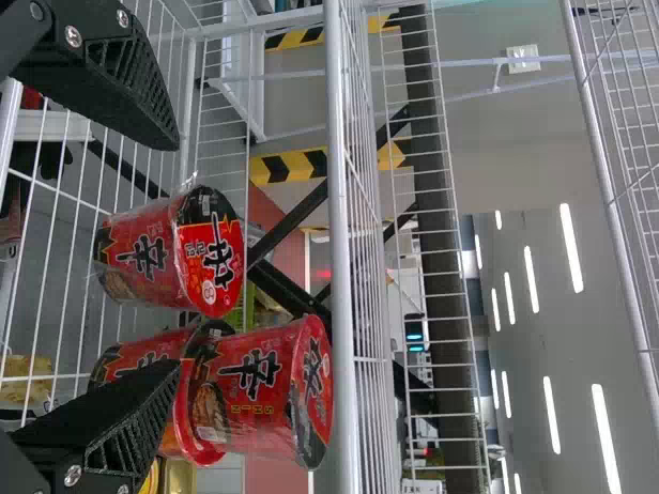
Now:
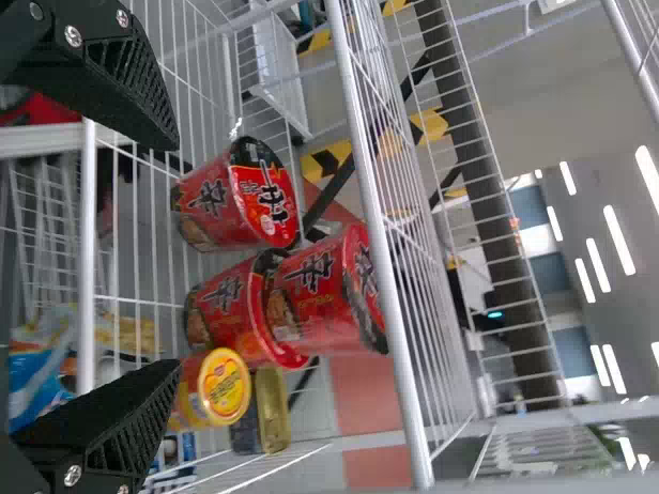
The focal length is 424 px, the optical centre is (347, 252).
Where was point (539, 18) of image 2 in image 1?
[506, 77]
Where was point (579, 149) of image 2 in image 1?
[518, 202]
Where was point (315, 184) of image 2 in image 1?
[260, 188]
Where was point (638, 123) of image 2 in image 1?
[572, 190]
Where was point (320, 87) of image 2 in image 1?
[283, 89]
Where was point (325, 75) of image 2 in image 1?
[292, 83]
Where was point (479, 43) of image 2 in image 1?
[449, 88]
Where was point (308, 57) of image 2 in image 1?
[276, 54]
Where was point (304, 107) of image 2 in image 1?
[262, 108]
